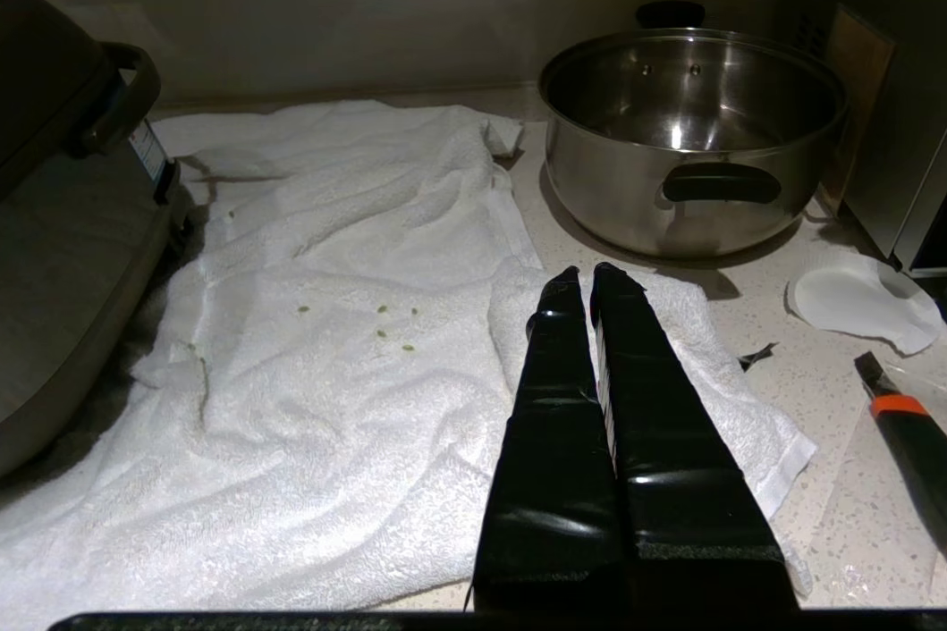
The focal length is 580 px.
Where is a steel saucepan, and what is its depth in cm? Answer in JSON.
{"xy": [700, 111], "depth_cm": 58.4}
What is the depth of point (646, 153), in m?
0.408
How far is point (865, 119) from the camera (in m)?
0.468
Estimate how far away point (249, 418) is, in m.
0.369
